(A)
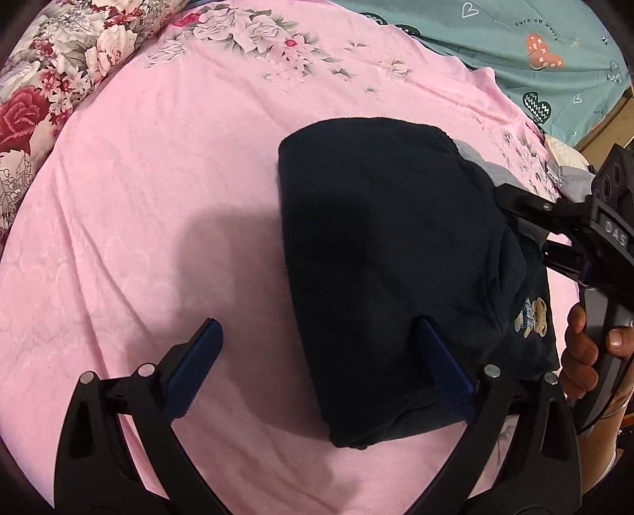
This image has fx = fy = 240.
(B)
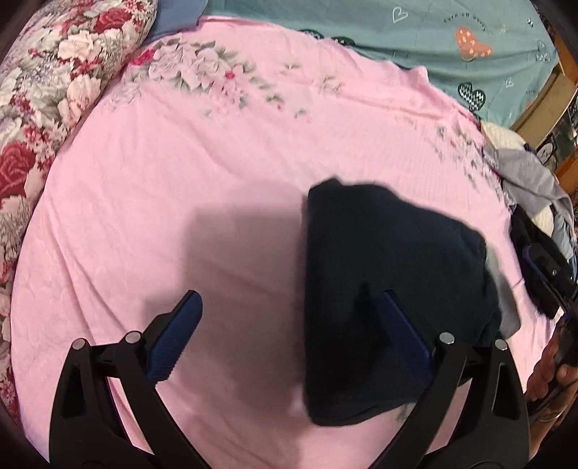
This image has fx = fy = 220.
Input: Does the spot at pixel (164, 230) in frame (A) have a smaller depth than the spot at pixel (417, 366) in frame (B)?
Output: no
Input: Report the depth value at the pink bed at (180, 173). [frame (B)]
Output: 7.3 inches
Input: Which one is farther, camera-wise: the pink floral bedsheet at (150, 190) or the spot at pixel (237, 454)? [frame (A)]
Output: the pink floral bedsheet at (150, 190)
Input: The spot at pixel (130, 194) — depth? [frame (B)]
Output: 6.5 inches
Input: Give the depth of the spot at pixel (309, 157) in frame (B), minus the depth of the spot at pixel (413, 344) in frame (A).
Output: 5.2 inches
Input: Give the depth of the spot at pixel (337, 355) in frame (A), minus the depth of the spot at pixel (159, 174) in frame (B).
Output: -3.3 inches
